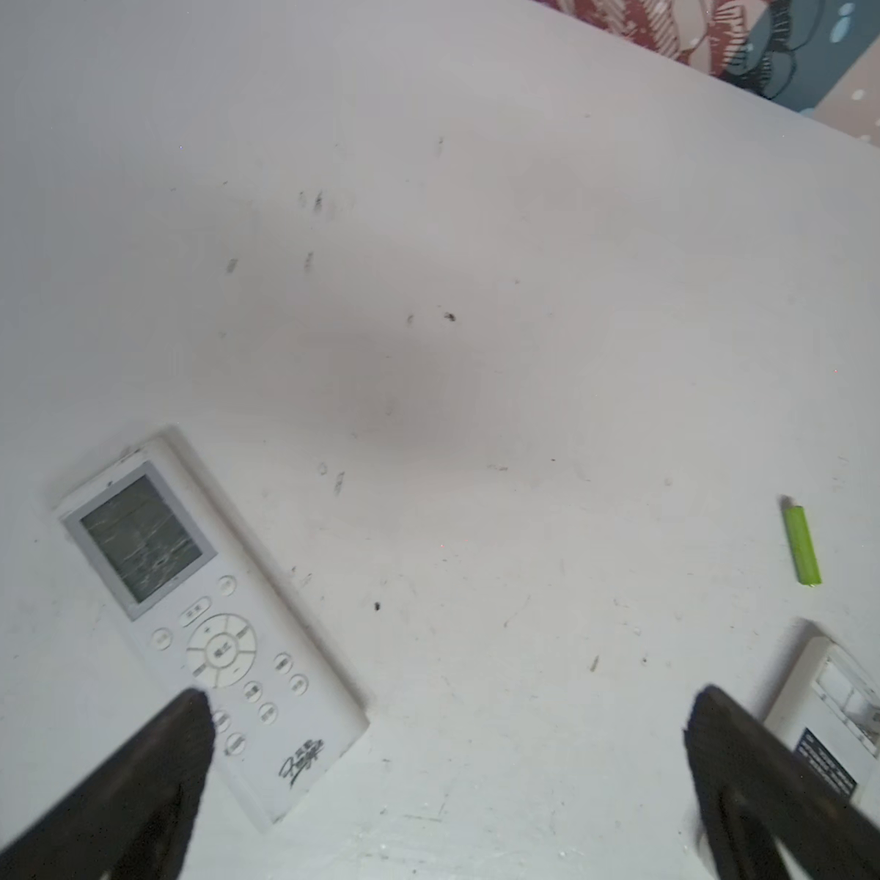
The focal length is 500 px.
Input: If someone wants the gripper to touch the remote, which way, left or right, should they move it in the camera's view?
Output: left
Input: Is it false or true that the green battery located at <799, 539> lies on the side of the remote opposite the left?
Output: true
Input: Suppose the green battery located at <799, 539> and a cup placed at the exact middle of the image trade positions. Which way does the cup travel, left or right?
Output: right
